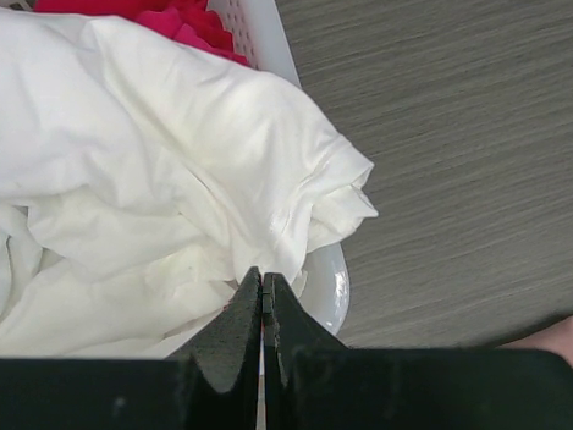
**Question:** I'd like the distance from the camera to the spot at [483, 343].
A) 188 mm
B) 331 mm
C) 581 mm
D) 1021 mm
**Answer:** B

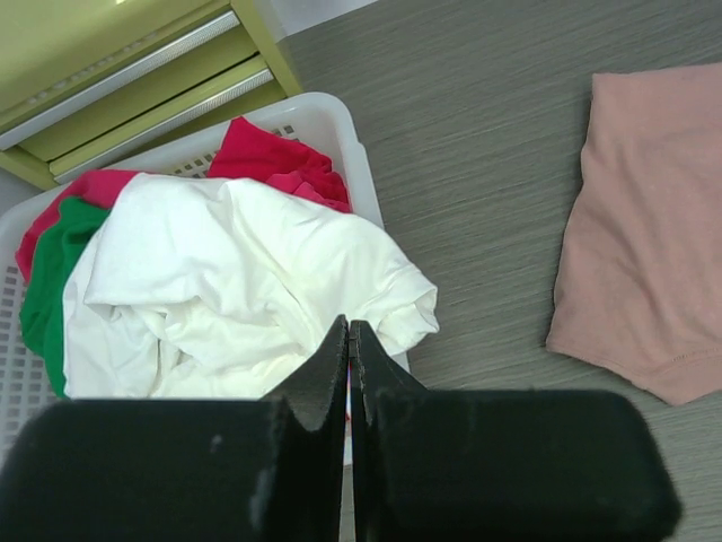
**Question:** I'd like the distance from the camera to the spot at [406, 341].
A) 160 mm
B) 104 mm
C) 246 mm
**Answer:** C

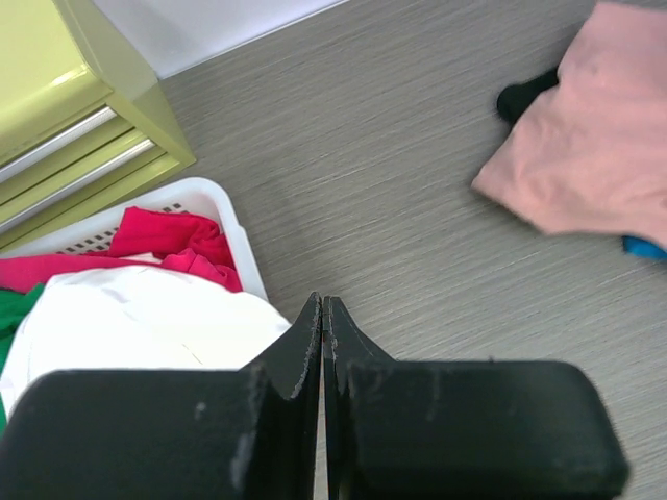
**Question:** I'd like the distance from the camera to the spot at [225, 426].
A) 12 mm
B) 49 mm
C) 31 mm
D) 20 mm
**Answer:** C

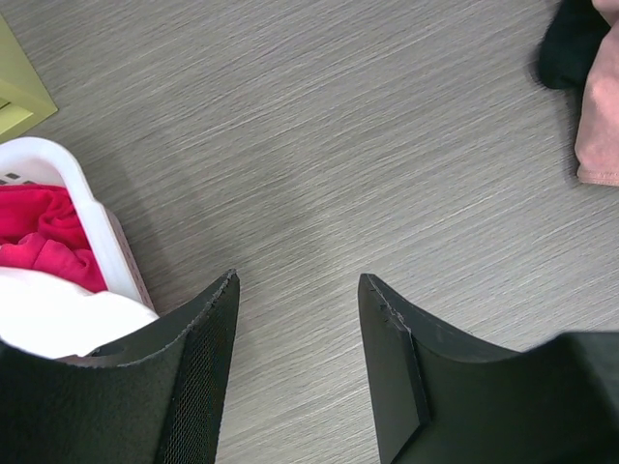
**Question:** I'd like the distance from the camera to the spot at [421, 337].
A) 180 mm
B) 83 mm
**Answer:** B

